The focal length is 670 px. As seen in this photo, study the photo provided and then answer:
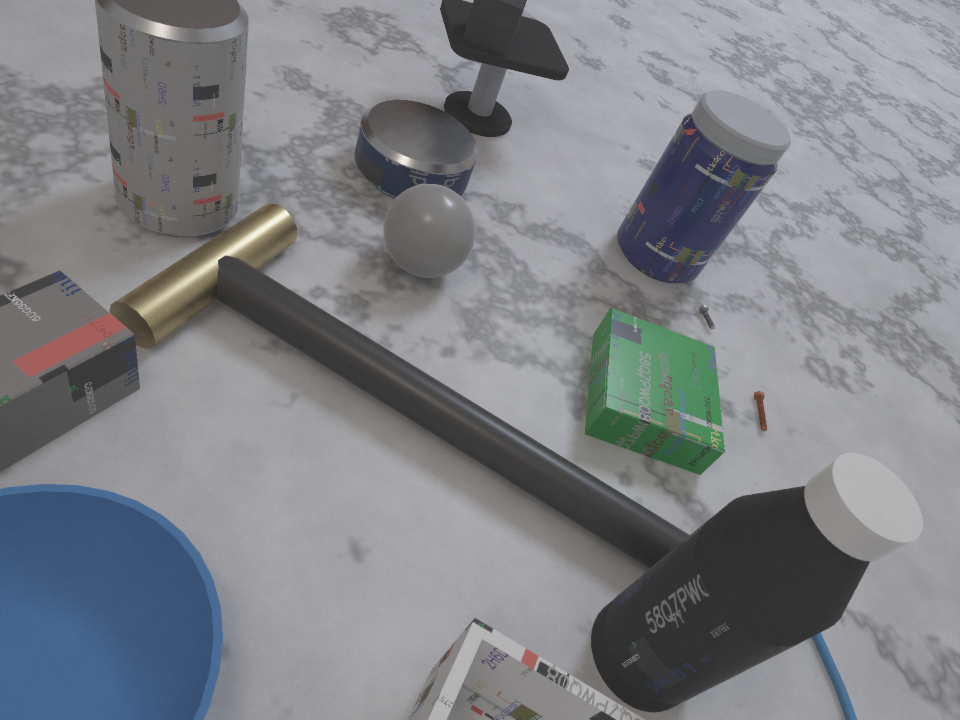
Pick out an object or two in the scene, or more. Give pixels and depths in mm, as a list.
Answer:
- can [413,148]: 452 mm
- jar [702,186]: 440 mm

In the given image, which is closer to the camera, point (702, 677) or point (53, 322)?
point (702, 677)

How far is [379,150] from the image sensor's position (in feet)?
1.458

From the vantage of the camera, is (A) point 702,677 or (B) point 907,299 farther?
(B) point 907,299

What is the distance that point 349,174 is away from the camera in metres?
0.469

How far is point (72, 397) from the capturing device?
277mm

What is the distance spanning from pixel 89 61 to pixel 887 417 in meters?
0.616

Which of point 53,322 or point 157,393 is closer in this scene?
point 53,322

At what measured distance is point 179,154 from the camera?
0.338 m

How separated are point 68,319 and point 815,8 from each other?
54.67 inches

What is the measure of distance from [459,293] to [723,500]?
20.1 cm

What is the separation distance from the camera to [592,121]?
643mm

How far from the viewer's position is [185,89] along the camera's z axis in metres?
0.314

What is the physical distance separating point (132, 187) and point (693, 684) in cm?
35.8

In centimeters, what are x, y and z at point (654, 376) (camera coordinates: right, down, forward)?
(10.2, 1.0, 39.1)

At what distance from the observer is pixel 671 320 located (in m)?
0.477

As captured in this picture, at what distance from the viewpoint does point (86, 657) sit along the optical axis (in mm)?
236

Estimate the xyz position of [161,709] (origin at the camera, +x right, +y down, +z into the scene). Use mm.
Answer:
(-108, 118, 225)
